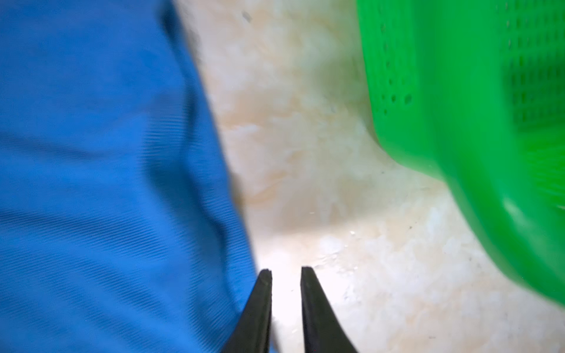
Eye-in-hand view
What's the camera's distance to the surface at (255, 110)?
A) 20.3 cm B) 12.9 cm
B)
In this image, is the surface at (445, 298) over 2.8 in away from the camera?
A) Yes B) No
A)
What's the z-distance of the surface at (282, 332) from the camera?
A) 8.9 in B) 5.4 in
B)
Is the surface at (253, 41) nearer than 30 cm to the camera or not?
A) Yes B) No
A)
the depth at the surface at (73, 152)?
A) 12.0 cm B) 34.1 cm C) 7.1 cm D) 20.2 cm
A)
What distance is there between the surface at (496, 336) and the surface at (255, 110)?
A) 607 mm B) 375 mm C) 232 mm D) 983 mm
C)
